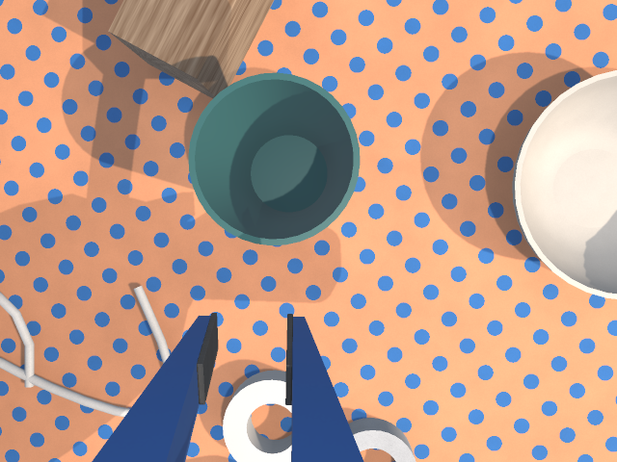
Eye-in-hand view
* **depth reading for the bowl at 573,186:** 319 millimetres
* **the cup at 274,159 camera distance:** 325 millimetres
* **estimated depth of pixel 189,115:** 330 millimetres
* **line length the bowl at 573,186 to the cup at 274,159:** 189 millimetres
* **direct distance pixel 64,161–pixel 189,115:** 89 millimetres
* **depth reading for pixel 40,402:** 342 millimetres
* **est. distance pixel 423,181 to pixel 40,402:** 295 millimetres
